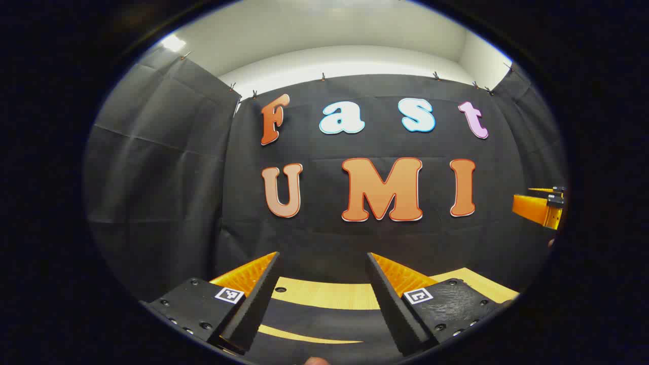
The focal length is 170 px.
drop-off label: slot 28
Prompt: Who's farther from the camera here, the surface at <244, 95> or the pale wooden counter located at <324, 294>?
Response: surface at <244, 95>

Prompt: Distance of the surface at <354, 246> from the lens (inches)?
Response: 27.6

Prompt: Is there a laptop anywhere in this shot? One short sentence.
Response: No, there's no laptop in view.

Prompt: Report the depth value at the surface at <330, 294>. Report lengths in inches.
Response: 24.3

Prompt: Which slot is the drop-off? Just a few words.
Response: Slot 28

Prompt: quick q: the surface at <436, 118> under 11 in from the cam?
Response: no

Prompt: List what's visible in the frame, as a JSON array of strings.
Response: ["cutout letters", "black cloth backdrop", "gripper jaws", "square fiducial markers", "pale wooden surface", "clips", "ceiling light"]

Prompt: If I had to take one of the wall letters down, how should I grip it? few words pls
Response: Pinch it gently by the edges

